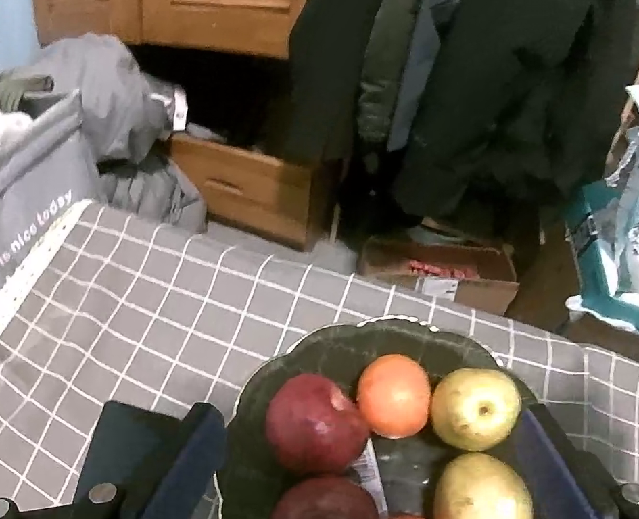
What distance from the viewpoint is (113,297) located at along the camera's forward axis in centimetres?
36.8

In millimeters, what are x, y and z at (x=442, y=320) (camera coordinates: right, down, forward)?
(112, 55, 363)

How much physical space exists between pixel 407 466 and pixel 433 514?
0.044 metres

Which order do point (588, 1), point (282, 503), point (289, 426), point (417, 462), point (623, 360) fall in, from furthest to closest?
point (588, 1) → point (623, 360) → point (417, 462) → point (289, 426) → point (282, 503)

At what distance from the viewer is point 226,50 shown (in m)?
0.643

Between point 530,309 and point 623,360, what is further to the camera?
point 530,309

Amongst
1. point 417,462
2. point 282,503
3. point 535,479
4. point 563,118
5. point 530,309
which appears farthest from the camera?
point 530,309

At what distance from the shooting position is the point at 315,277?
383mm

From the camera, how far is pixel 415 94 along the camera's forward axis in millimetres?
482

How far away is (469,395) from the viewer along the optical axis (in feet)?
0.792

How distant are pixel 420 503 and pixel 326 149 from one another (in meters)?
0.471

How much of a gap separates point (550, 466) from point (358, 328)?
239 mm

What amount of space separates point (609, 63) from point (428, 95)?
0.259 metres

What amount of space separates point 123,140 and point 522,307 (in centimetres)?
75.2

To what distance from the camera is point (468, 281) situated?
2.247 ft

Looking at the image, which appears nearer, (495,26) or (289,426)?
(289,426)

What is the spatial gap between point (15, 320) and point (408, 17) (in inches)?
21.16

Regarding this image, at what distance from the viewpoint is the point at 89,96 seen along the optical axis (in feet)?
1.835

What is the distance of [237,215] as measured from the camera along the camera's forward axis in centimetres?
89.7

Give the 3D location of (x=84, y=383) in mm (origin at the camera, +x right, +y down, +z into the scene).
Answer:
(-208, 102, 310)

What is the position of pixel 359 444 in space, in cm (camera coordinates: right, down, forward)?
(2.5, 12.3, 25.6)

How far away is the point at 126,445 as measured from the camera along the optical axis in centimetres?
27.7

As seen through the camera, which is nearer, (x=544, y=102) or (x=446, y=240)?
(x=544, y=102)
